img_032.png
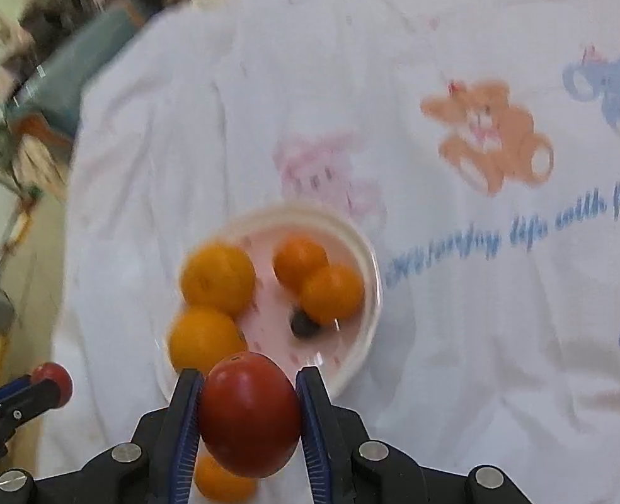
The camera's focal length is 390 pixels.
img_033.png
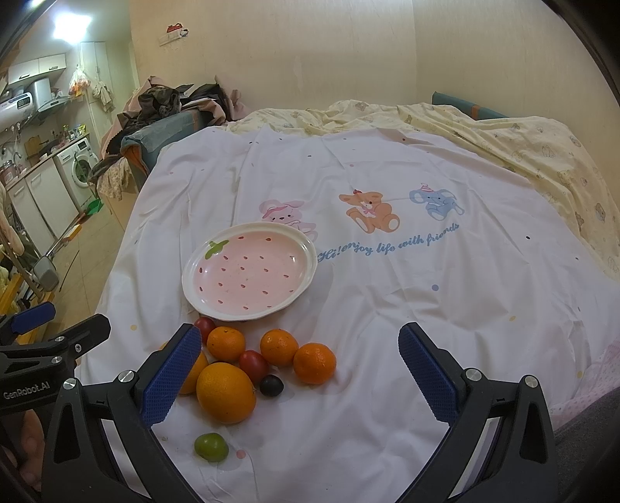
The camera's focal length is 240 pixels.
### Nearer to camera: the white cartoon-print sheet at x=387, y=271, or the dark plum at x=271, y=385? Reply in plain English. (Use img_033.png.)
The dark plum is nearer.

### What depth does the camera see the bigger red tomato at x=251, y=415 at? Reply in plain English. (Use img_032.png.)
Its depth is about 9.7 cm.

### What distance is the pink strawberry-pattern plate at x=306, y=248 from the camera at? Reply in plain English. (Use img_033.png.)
Maybe 36.1 cm.

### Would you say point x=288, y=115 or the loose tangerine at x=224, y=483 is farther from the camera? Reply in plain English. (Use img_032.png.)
Point x=288, y=115 is further.

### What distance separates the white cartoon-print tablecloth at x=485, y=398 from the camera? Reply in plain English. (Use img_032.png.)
Approximately 20.8 cm.

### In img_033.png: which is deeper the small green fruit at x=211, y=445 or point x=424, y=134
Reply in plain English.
That's point x=424, y=134.

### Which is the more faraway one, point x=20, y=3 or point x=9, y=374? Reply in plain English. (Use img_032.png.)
Point x=20, y=3, I'd say.

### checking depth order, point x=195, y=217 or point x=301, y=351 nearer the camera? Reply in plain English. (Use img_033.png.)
I'd say point x=301, y=351.

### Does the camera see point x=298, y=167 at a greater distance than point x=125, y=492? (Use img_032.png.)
yes

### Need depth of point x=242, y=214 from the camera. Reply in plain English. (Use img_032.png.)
Depth: 37.4 cm.

